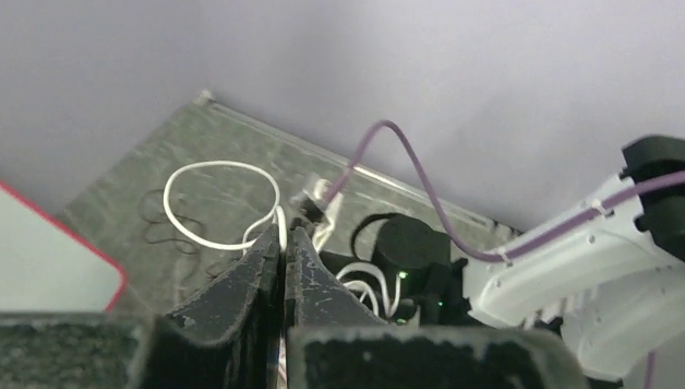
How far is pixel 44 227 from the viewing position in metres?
0.571

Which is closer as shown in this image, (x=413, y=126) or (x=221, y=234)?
(x=221, y=234)

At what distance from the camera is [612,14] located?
57.0 centimetres

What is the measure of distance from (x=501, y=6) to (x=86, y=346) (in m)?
0.673

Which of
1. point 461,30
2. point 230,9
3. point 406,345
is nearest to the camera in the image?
point 406,345

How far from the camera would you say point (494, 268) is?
445 millimetres

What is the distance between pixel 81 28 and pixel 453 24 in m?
0.525

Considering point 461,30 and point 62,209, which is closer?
point 461,30

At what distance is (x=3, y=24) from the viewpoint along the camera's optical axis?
52.9 centimetres

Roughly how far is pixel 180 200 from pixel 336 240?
27.0 cm

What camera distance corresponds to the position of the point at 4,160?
606 millimetres

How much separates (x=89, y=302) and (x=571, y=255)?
55.4cm

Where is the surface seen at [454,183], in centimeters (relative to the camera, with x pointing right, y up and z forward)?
(19.7, 2.1, 85.5)

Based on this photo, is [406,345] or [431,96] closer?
[406,345]

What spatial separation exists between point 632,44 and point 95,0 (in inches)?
27.90

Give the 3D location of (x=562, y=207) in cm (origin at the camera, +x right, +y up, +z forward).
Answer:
(35.5, -2.0, 79.2)

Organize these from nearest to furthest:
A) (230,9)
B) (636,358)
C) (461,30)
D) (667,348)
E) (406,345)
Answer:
(406,345), (636,358), (461,30), (667,348), (230,9)

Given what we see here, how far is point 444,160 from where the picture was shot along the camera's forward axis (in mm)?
831

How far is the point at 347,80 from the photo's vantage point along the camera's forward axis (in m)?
0.801

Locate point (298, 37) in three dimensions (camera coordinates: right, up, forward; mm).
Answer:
(-75, 265, 784)

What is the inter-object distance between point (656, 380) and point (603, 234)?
1.449 ft

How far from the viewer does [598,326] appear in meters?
0.472

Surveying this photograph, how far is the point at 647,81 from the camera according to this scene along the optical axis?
23.83 inches
